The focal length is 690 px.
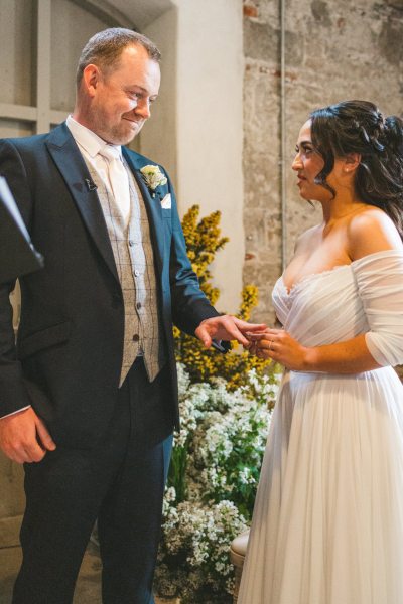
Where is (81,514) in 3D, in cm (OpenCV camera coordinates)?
(-35, 62, 202)

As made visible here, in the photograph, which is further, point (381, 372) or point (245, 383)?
point (245, 383)

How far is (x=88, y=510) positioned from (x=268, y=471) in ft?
2.01

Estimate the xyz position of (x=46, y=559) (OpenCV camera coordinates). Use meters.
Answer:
(-0.45, 0.74, 1.98)

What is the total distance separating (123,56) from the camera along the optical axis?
2127 millimetres

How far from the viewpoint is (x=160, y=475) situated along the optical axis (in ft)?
7.23

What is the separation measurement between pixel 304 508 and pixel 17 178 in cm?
128

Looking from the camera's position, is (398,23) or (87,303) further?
(398,23)

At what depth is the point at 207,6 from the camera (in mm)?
4211

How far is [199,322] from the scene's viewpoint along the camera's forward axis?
2279 millimetres

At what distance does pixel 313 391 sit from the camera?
2164mm

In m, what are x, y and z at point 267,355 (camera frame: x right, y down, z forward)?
(0.21, 0.17, 2.21)

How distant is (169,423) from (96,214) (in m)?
0.70

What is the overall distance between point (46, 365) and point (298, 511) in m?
0.86

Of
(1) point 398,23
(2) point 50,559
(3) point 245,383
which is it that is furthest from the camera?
(1) point 398,23

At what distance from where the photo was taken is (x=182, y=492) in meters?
3.40

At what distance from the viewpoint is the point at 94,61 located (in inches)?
84.3

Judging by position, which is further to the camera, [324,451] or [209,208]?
[209,208]

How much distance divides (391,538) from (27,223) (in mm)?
1380

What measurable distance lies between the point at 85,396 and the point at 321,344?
74cm

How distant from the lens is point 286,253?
15.1 ft

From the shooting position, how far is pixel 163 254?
2.20 metres

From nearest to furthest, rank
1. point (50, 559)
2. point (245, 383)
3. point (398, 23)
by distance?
point (50, 559) → point (245, 383) → point (398, 23)
